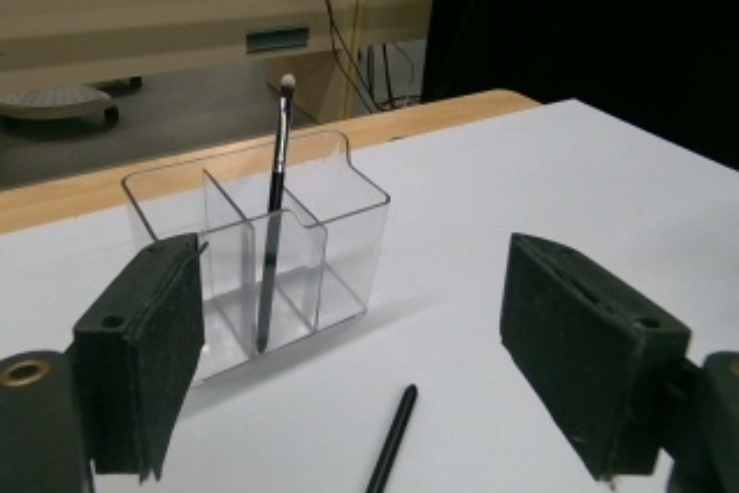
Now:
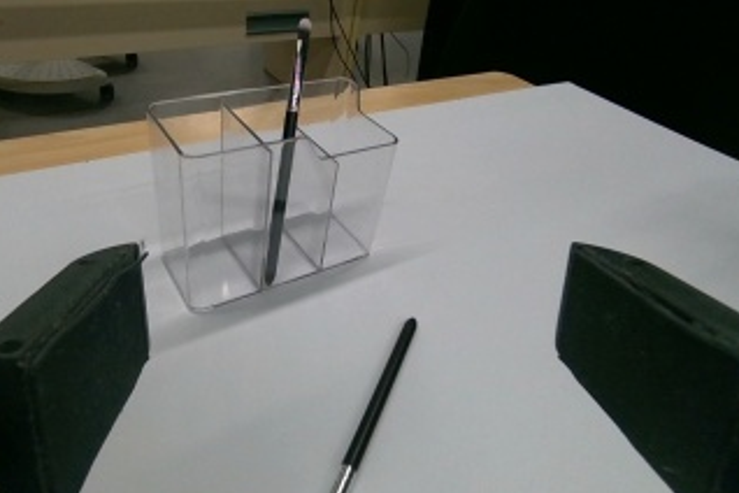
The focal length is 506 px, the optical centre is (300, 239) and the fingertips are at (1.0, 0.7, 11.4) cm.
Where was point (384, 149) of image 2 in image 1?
[376, 210]
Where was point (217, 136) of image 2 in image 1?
[199, 208]
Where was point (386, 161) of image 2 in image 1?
[379, 221]
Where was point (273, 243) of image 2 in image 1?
[263, 305]
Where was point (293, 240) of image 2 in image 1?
[287, 298]
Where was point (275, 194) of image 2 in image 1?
[264, 250]
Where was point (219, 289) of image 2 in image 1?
[209, 359]
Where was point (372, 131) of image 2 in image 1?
[364, 189]
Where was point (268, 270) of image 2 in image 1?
[260, 336]
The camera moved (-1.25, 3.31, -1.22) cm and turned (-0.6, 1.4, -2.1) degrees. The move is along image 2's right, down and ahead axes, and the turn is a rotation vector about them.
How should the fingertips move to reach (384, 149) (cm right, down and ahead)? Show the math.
Match in image 1: (376, 210)
Lens distortion: small
With the camera's turn undone = (376, 210) rotated by (0.6, -1.4, 2.1) degrees = (365, 207)
Disparity in y = 207 - 149 = 58 px
Pixels from centre = 207 - 239 = -32 px
Depth = (focal length · move down - pixels from centre · move ahead) / disparity = (506 · 3.31 - (-32) · (-1.22)) / 58 = (1674.86 - 39.04) / 58 = 1635.82 / 58 = 28.2 cm
Right of the camera = (x - centre x) · depth / focal length = (384 - 300) · 28.2 / 506 = 4.7 cm
Down from the camera = (y - centre y) · depth / focal length = (149 - 239) · 28.2 / 506 = -5.0 cm
From the fingertips = (right, down, depth) - fingertips = (4.7, -5.0, 28.2) - (1.0, 0.7, 11.4) = (3.7, -5.7, 16.8) cm
Between the fingers? no
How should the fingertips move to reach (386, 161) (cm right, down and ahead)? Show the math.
Match in image 1: (379, 221)
Lens distortion: small
With the camera's turn undone = (379, 221) rotated by (0.6, -1.4, 2.1) degrees = (367, 218)
Disparity in y = 218 - 161 = 57 px
Pixels from centre = 218 - 239 = -21 px
Depth = (focal length · move down - pixels from centre · move ahead) / disparity = (506 · 3.31 - (-21) · (-1.22)) / 57 = (1674.86 - 25.62) / 57 = 1649.24 / 57 = 28.9 cm
Right of the camera = (x - centre x) · depth / focal length = (386 - 300) · 28.9 / 506 = 4.9 cm
Down from the camera = (y - centre y) · depth / focal length = (161 - 239) · 28.9 / 506 = -4.5 cm
From the fingertips = (right, down, depth) - fingertips = (4.9, -4.5, 28.9) - (1.0, 0.7, 11.4) = (3.9, -5.2, 17.5) cm
Between the fingers? no
